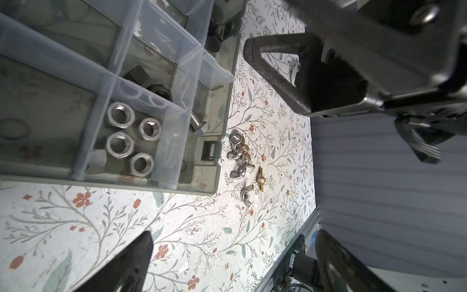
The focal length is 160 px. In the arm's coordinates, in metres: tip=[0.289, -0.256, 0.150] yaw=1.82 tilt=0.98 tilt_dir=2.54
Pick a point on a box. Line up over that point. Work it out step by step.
Box: pixel (127, 185)
Where the gripper would land: (140, 204)
Offset right in the picture ≈ -0.029 m
Offset up in the picture ≈ 0.025 m
Picture right, in the arm's axes = (cos(yaw), sin(yaw)) = (cos(1.82), sin(1.82)) = (-0.247, 0.969)
Picture up, in the arm's axes = (-sin(yaw), cos(yaw)) = (-0.969, -0.247)
Move = offset right × picture right + offset up × picture up = -0.029 × (-0.247, 0.969) + 0.025 × (-0.969, -0.247) = (-0.017, -0.034) m
New position = tip + move = (0.289, -0.256) + (-0.017, -0.034) = (0.272, -0.290) m
Distance to move = √((-0.017)² + (-0.034)²) = 0.038 m
Lined up before moving (within 0.02 m)? 0.038 ≥ 0.02, so no
